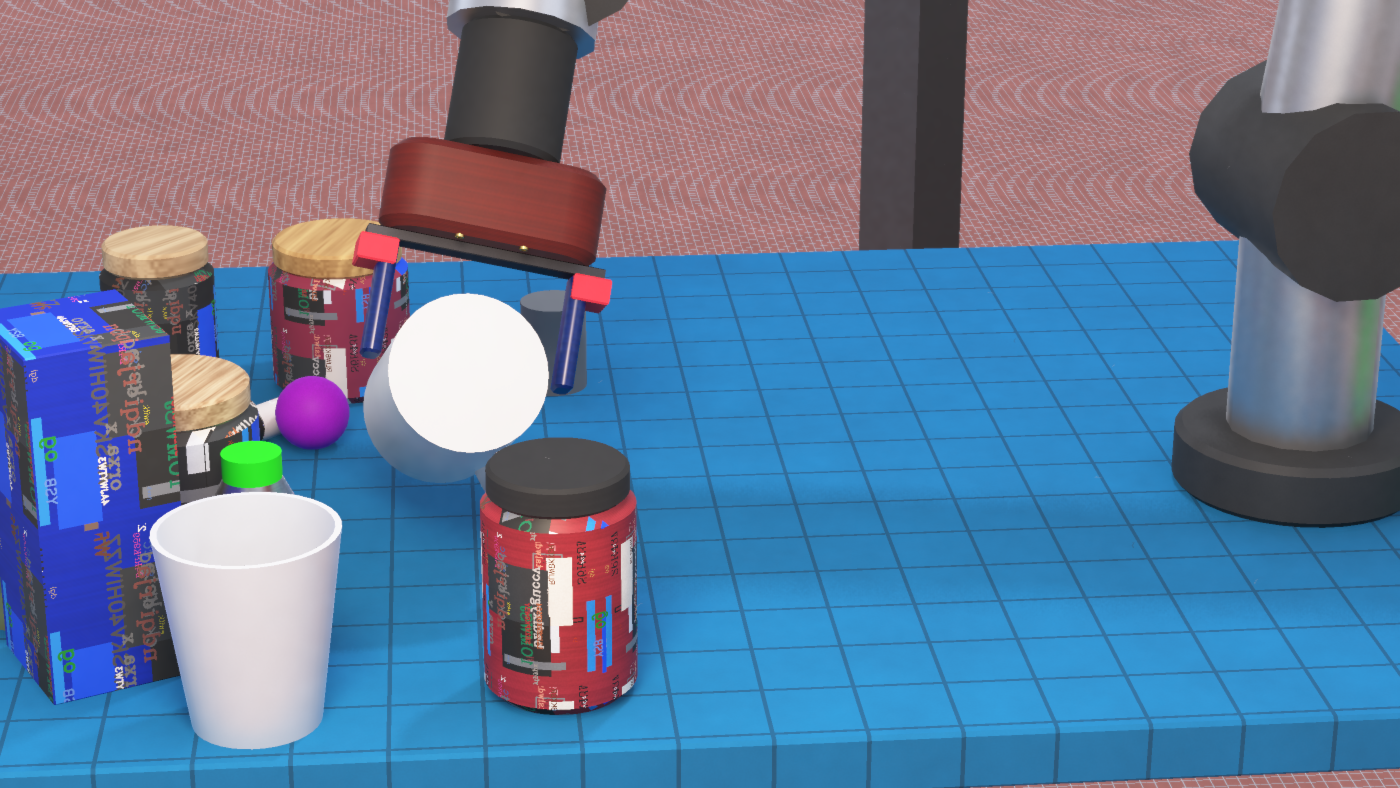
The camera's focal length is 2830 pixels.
Between the cup @ (250, 612) and the surface at (1015, 385), the one that lies farther from the camera is the surface at (1015, 385).
The direct distance between the box @ (85, 492) and the jar @ (559, 575) works out to 0.7 feet.
The depth of the surface at (293, 435) minus the depth of the box @ (85, 492) comes out to 1.0 feet.
